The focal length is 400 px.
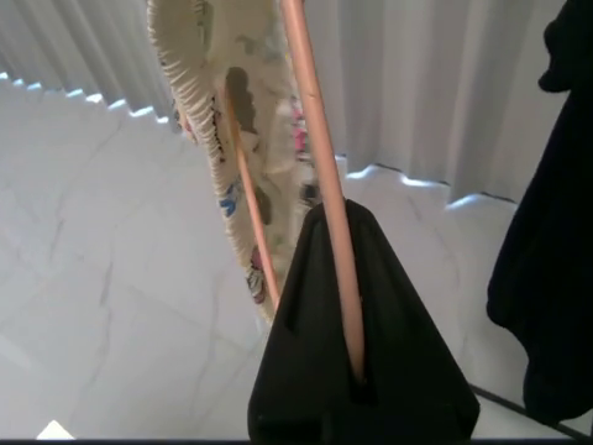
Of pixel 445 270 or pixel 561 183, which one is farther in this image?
pixel 445 270

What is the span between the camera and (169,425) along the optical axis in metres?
1.068

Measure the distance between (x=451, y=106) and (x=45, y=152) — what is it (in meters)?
1.862

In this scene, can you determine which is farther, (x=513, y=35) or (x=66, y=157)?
(x=66, y=157)

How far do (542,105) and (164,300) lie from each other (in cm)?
131.7

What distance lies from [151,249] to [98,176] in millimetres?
561

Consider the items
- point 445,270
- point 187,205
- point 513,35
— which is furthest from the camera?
point 187,205

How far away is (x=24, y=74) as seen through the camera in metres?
2.419

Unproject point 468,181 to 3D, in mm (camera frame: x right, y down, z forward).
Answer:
(628, -150, 1441)

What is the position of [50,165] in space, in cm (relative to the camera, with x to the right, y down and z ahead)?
(-116.1, -27.1, 189.1)

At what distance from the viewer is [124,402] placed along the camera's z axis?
1123 millimetres

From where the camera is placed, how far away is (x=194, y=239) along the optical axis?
4.898ft

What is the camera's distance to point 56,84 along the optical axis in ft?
7.731

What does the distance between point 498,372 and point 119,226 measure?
4.586 ft

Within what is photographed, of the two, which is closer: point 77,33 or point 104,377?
point 104,377

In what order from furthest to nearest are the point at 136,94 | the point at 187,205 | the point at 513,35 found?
the point at 136,94 → the point at 187,205 → the point at 513,35

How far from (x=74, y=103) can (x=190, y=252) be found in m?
1.401

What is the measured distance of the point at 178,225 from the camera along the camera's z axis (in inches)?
60.81

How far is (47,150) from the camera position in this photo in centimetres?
197.0

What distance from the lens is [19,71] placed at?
7.929 ft

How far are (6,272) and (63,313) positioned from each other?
13.61 inches

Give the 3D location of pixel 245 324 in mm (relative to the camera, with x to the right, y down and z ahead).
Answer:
(-158, 317, 1245)

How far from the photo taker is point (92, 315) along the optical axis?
1.319 metres
